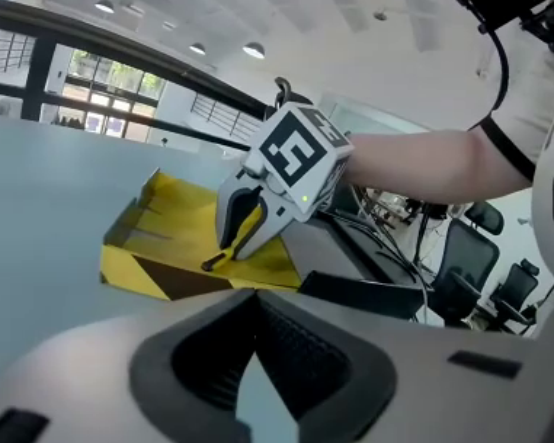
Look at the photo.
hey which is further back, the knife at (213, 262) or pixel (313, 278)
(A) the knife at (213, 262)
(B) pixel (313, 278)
(A)
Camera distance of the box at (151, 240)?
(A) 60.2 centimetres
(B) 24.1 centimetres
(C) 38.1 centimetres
(B)
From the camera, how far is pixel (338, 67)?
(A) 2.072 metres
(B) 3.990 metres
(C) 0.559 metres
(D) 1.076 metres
(B)
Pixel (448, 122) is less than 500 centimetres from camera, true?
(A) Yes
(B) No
(A)
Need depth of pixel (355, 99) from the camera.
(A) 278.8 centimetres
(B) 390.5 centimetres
(B)
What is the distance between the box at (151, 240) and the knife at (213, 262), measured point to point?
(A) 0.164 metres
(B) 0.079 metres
(B)
